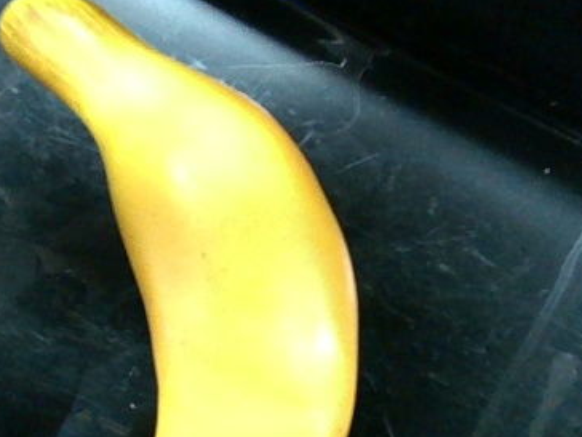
Input: Which object lies further away from the lens, the banana at [224, 306] or the scratched box floor at [477, 260]?
Output: scratched box floor
Input: What's the distance to the spot at [392, 7] from the camera position? In cm, please. Digits only.
Output: 12.2
Input: Which object, the spot at [114, 162] or the spot at [483, 207], has more distance to the camera?
Output: spot at [483, 207]
Input: Give me the depth of the spot at [330, 74]. In cm, please. Digits only.
Output: 12.6
Input: Tell me the distance from the viewpoint to the spot at [456, 114]. In cm, please. Digits only.
Output: 12.9
Input: which one is more distant the spot at [328, 72] or the spot at [581, 410]
Output: spot at [581, 410]
